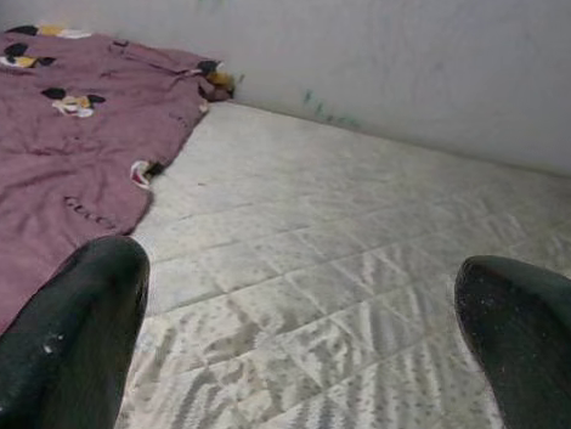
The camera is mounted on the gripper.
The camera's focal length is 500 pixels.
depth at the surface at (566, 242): 984 millimetres.
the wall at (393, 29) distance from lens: 1210 millimetres.
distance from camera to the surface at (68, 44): 1193 millimetres.
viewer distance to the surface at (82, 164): 820 millimetres.
